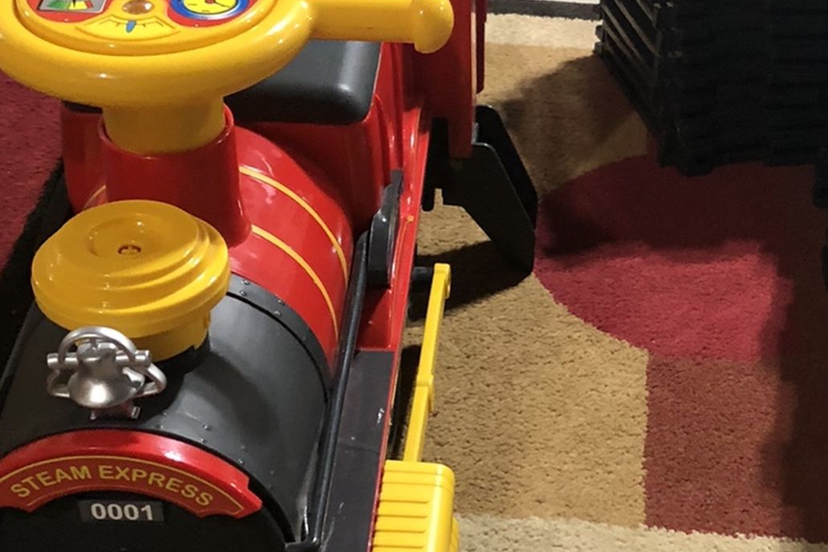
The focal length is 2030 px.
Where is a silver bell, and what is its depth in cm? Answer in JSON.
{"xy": [102, 371], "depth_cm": 112.3}
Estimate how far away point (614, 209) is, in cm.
195.1
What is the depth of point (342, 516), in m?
1.312
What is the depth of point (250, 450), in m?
1.203
